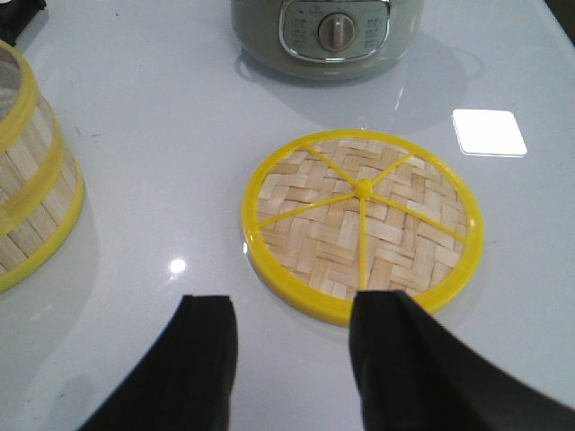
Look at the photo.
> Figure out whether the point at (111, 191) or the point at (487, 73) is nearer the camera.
The point at (111, 191).
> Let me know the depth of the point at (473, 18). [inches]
25.9 inches.
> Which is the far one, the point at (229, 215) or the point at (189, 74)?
The point at (189, 74).
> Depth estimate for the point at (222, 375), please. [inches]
3.1 inches.
